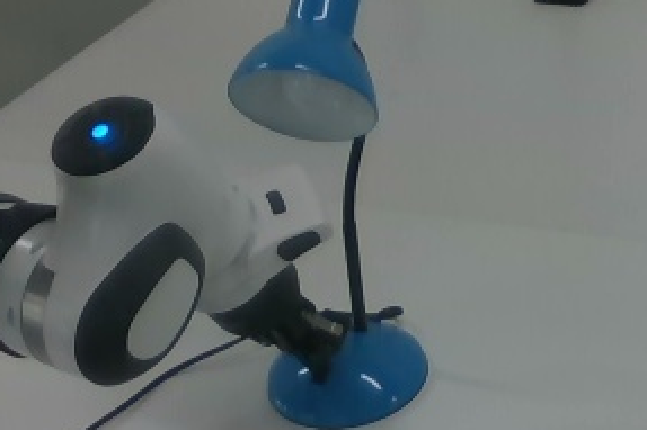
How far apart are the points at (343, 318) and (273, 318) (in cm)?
6.2
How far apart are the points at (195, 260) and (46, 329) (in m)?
0.105
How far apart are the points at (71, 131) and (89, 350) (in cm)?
13.8
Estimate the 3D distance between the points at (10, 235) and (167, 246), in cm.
10.7
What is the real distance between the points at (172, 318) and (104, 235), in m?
0.073
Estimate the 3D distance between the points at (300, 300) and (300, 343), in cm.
6.3
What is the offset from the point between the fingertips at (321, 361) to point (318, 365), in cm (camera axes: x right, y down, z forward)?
-0.1, 0.3, -1.5
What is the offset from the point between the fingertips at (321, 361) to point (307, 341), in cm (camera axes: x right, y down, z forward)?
-0.8, -1.9, -4.7
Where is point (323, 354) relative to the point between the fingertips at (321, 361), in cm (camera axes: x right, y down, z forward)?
0.6, -1.0, -6.8
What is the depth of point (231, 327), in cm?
102.0
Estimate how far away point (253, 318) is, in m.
1.008
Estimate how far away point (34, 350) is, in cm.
87.1
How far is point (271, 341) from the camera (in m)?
1.090
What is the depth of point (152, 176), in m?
0.853
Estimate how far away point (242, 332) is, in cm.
102.2
